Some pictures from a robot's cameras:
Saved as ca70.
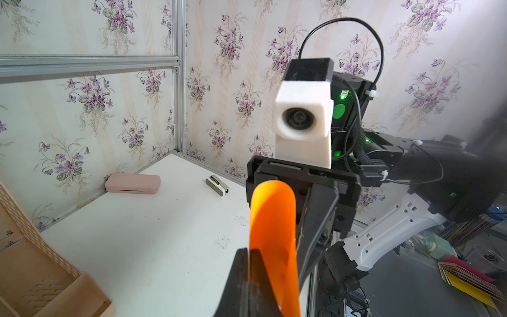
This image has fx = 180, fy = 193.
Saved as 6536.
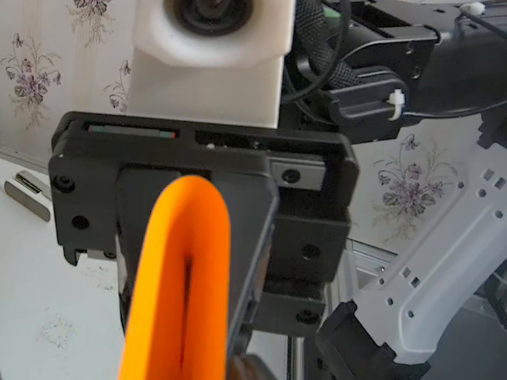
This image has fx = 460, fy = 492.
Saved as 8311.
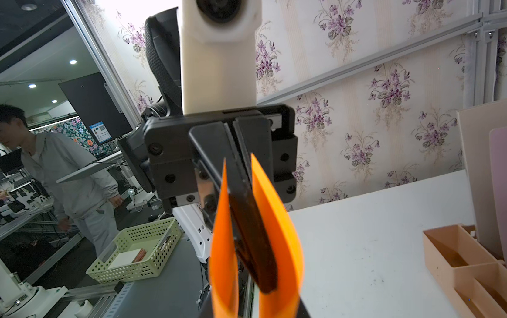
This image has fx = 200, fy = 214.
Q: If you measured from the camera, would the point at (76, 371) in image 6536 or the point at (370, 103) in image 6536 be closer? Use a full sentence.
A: Of the point at (76, 371) in image 6536 and the point at (370, 103) in image 6536, the camera is closer to the point at (370, 103) in image 6536.
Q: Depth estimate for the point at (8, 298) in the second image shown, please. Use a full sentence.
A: Looking through the camera, the point at (8, 298) in the second image shown is about 56.0 cm away.
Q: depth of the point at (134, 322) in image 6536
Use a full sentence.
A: The point at (134, 322) in image 6536 sits 8.6 cm from the camera.
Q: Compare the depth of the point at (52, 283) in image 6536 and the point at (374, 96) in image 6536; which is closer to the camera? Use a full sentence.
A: In the depth comparison of the point at (52, 283) in image 6536 and the point at (374, 96) in image 6536, the closer one is the point at (374, 96) in image 6536.
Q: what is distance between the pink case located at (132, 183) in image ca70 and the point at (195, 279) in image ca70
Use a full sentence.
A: A straight line from the pink case located at (132, 183) in image ca70 to the point at (195, 279) in image ca70 would be 38.4 cm long.
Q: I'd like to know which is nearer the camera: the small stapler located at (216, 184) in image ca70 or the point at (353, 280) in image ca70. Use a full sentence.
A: When the small stapler located at (216, 184) in image ca70 and the point at (353, 280) in image ca70 are compared by distance to the camera, the closer is the point at (353, 280) in image ca70.
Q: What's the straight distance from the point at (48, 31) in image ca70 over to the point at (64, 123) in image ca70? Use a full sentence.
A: The point at (64, 123) in image ca70 lies at a distance from the point at (48, 31) in image ca70 of about 20.1 cm.
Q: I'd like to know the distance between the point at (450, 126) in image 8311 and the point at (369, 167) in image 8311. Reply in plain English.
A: Straight-line distance, the point at (450, 126) in image 8311 to the point at (369, 167) in image 8311: 25.5 cm.
